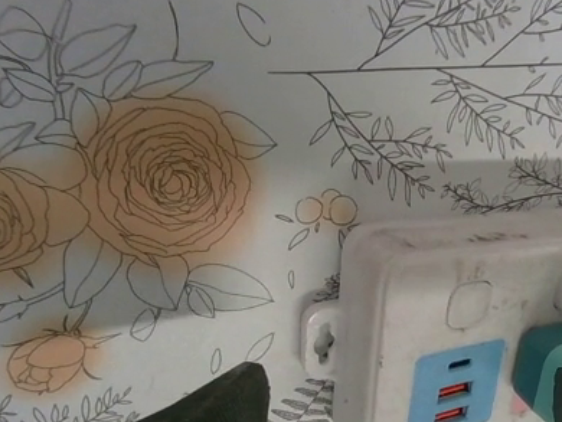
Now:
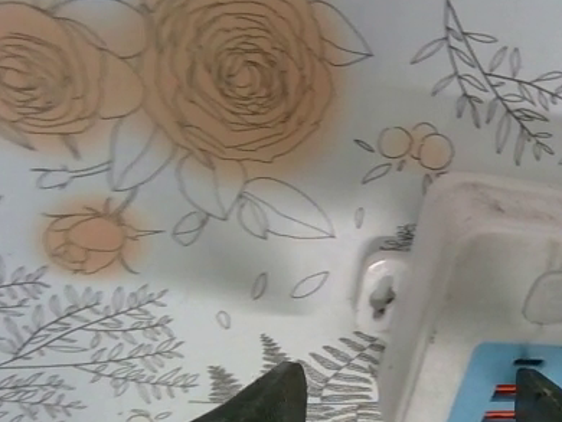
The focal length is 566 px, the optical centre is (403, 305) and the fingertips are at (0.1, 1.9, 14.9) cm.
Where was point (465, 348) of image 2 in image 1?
[408, 365]
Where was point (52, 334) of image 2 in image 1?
out of view
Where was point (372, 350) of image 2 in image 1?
[324, 392]
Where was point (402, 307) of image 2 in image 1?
[343, 346]
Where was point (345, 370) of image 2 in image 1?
[304, 417]
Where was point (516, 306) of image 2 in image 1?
[440, 319]
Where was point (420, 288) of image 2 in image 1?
[358, 325]
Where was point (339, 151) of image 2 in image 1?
[264, 228]
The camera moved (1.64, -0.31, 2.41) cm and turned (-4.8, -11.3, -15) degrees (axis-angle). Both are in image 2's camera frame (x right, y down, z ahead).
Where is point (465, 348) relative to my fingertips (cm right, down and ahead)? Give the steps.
Match in image 1: (408, 365)
Lens distortion: small
With the camera's turn undone = (408, 365) rotated by (4.8, 11.3, 15) degrees = (510, 332)
Shift in x = 510 - 465 = 45 px
Pixels from centre = 510 - 403 = 107 px
Depth = (focal length * move right - pixels from centre * move ahead) / shift = (566 * 1.64 - 107 * 2.41) / 45 = (928.24 - 257.87) / 45 = 670.37 / 45 = 14.9 cm
Right of the camera = (x - centre x) * depth / focal length = (465 - 403) * 14.9 / 566 = 1.6 cm
Down from the camera = (y - centre y) * depth / focal length = (348 - 305) * 14.9 / 566 = 1.1 cm
From the fingertips = (right, down, depth) - fingertips = (1.6, 1.1, 14.9) - (0.1, 1.9, 14.9) = (1.5, -0.8, 0.0) cm
Is that point where the fingertips would close? maybe
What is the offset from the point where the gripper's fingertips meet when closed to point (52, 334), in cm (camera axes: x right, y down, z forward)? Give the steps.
Match in image 1: out of view, so can't triangulate
Depth by eye: about 15.3 cm
Right of the camera = (x - centre x) * depth / focal length = (52 - 403) * 15.3 / 566 = -9.5 cm
Down from the camera = (y - centre y) * depth / focal length = (334 - 305) * 15.3 / 566 = 0.8 cm
From the fingertips = (right, down, depth) - fingertips = (-9.5, 0.8, 15.3) - (0.1, 1.9, 14.9) = (-9.6, -1.1, 0.4) cm
Is that point where the fingertips would close? no
